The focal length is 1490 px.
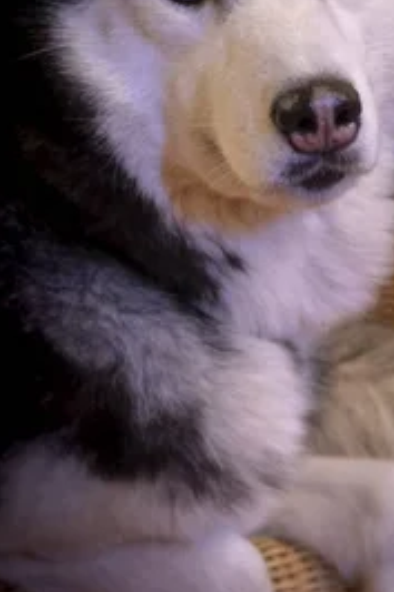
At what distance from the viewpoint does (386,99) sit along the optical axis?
1161 millimetres

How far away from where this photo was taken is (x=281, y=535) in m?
1.16

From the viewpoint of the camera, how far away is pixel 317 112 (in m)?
0.98

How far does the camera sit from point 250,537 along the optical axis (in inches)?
45.2

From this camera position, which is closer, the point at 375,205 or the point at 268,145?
the point at 268,145

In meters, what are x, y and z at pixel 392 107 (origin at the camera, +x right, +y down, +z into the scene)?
(0.16, -0.15, 1.17)

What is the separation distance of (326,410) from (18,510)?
38 centimetres

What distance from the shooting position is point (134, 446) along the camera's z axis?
1.05 m

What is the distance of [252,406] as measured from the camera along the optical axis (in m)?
1.12

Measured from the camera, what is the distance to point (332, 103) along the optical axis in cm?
99

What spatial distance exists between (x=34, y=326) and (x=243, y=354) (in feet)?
0.55

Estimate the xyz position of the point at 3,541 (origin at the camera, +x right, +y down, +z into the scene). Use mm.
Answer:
(-130, 165, 1024)

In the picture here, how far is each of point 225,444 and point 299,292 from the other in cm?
15

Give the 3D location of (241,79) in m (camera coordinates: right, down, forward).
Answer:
(0.03, -0.15, 1.00)

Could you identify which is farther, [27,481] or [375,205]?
[375,205]

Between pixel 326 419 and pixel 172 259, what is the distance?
0.88 feet

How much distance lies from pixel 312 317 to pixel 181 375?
15cm

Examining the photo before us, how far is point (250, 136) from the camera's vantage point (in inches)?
39.4

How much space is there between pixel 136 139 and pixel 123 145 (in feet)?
0.04

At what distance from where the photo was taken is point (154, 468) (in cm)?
105
